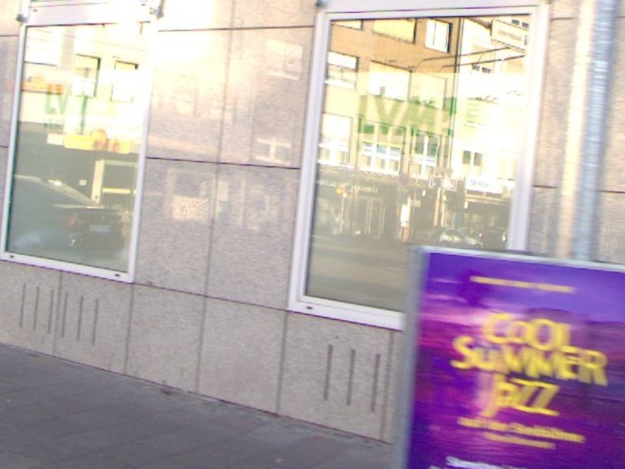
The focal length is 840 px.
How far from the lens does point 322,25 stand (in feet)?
17.2

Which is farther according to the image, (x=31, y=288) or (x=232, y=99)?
(x=31, y=288)

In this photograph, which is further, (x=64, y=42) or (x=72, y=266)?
(x=64, y=42)

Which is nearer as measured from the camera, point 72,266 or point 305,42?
point 305,42

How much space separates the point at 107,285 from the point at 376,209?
7.34ft

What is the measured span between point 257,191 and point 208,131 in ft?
1.89

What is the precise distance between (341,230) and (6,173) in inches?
116

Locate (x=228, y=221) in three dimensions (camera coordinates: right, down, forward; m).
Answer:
(-0.56, -0.09, 5.58)

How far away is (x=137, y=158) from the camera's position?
5.82m

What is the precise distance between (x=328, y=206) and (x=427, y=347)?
3.81 ft

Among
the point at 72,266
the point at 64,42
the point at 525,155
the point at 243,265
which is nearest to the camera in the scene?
the point at 525,155

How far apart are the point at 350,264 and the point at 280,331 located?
23.7 inches

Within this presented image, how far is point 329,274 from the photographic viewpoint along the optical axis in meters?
5.46

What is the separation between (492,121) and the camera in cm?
464

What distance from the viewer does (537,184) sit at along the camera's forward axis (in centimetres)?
451

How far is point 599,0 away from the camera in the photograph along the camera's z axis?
91.9 inches

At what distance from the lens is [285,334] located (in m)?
5.32

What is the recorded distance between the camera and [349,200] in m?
5.39

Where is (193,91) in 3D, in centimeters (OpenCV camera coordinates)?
(-82, -94, 575)

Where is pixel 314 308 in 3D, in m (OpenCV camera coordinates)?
(0.01, 0.44, 5.20)

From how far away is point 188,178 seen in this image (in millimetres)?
5768

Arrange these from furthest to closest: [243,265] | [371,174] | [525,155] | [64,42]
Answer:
1. [64,42]
2. [243,265]
3. [371,174]
4. [525,155]

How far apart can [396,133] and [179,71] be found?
1716 mm
